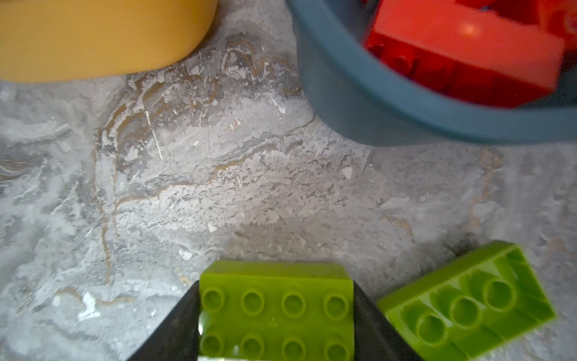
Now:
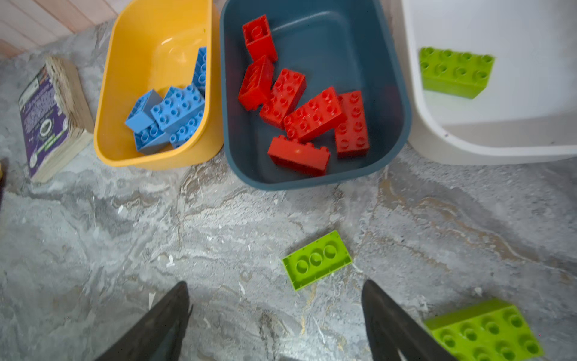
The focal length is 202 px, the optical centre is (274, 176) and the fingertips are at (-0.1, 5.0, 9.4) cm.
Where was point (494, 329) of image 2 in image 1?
out of view
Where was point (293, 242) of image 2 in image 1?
[390, 263]
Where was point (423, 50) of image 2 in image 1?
out of view
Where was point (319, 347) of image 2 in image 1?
out of view
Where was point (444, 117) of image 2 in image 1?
out of view
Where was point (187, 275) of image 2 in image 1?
[134, 339]
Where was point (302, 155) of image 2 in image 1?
[480, 44]
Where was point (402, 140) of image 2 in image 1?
out of view
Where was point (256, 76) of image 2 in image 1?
out of view
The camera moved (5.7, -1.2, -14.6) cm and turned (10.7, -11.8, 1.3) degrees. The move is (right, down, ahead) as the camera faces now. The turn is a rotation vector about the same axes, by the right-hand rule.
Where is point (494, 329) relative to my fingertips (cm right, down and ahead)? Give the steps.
In image 1: out of view, so can't triangulate
Estimated depth: about 15.3 cm
Right of the camera: about 16.8 cm
Down from the camera: about 10.8 cm
Offset = (right, down, depth) - fingertips = (16.8, 10.8, 15.3) - (-0.1, 5.0, 9.4) = (16.9, 5.8, 5.9) cm
Between the fingers? no
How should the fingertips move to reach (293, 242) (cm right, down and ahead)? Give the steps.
In image 1: (390, 263)
Lens distortion: small
With the camera's turn undone = (390, 263) rotated by (-10.7, 11.8, -1.3) degrees = (477, 329)
Shift in x = 477 - 293 = 184 px
Pixels from centre = 477 - 274 = 203 px
Depth = (focal length * move right - pixels from centre * move ahead) / shift = (202 * 5.7 - 203 * (-14.6)) / 184 = (1151.4 - (-2963.8)) / 184 = 4115.2 / 184 = 22.4 cm
Right of the camera: about 2.1 cm
Down from the camera: about 6.8 cm
Offset = (right, down, depth) - fingertips = (2.1, 6.8, 22.4) - (-0.1, 5.0, 9.4) = (2.2, 1.8, 13.0) cm
Between the fingers? no
